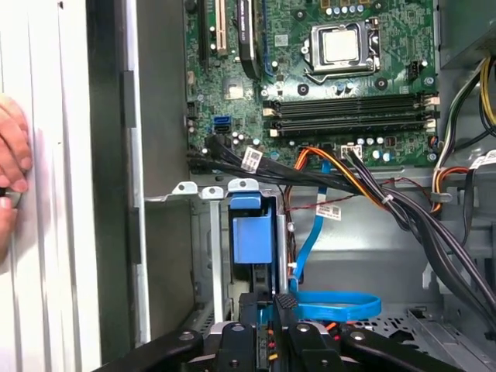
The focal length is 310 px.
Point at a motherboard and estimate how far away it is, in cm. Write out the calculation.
Location: (288, 75)
Opposite edges: (186, 83), (435, 83)
Apparent size = 435 - 186 = 249 px
True size ≈ 24.7 cm
Distance = focal length × true size / apparent size = 310 × 24.7 / 249 = 30.8 cm
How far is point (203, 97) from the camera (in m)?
0.321
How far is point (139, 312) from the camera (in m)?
0.173
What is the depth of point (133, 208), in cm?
17.2
